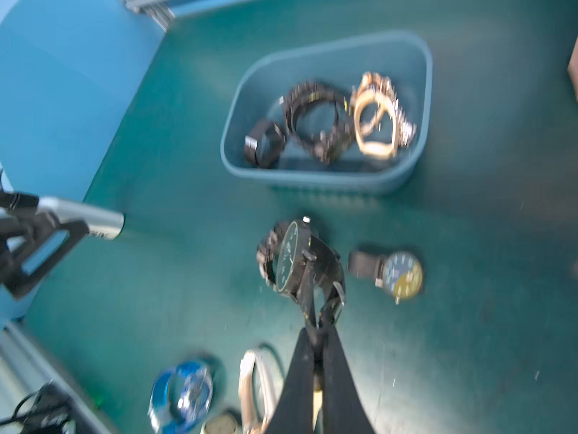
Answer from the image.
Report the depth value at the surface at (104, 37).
55.6 cm

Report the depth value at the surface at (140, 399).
35.1 cm

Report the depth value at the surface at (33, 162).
50.4 cm

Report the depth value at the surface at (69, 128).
53.5 cm

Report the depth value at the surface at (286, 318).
29.0 cm

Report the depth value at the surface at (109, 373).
38.8 cm

